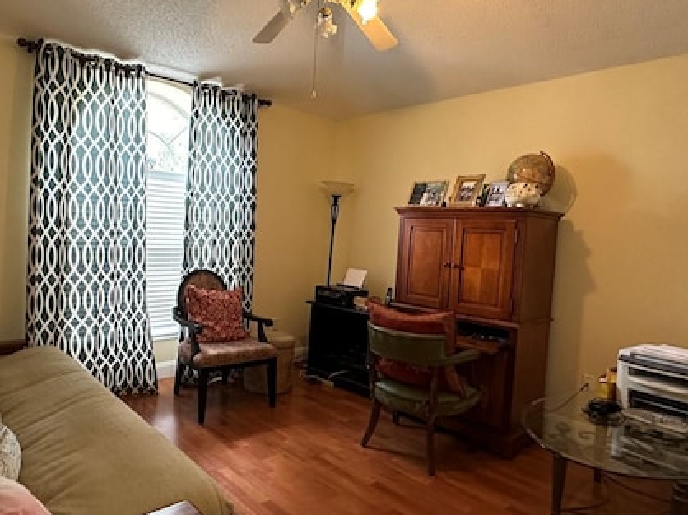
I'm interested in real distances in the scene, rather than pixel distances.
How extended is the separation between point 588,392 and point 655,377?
1.11 ft

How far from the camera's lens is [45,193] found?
9.37 feet

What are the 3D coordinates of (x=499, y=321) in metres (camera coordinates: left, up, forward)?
(-0.97, -0.41, 3.16)

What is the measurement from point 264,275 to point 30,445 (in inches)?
110

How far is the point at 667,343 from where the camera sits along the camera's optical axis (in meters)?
3.08

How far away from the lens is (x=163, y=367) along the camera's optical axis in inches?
149

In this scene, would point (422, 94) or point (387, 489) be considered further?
point (422, 94)

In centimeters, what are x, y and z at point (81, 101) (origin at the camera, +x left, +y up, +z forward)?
(179, 107, 298)

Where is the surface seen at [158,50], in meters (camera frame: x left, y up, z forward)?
(1.26, 1.41, 3.02)

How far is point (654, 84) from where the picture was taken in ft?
10.2

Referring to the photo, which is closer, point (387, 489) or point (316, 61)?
point (387, 489)

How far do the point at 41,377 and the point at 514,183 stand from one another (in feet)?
10.1

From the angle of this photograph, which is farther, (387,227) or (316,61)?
(387,227)

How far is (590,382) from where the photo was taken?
10.2 feet

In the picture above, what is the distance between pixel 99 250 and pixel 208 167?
3.60 ft

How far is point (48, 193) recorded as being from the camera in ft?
9.43

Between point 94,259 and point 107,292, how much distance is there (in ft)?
0.84

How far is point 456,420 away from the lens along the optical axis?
325cm

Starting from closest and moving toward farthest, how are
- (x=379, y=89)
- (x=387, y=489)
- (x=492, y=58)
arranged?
(x=387, y=489), (x=492, y=58), (x=379, y=89)

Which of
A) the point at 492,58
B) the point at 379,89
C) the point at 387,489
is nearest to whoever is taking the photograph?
the point at 387,489

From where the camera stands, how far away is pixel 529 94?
357cm

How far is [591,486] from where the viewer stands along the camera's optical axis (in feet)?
9.11

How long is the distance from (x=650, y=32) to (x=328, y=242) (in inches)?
118
